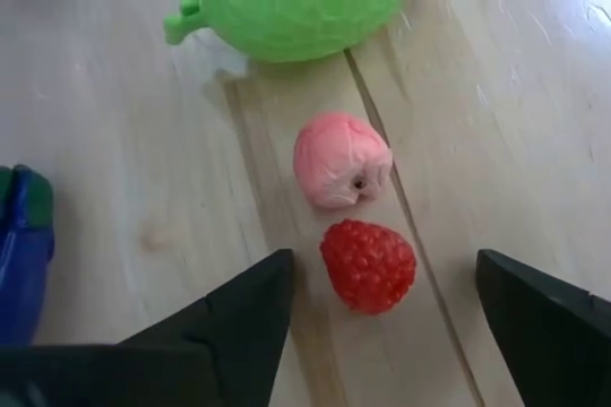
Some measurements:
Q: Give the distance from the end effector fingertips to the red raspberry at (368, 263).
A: approx 1.6 cm
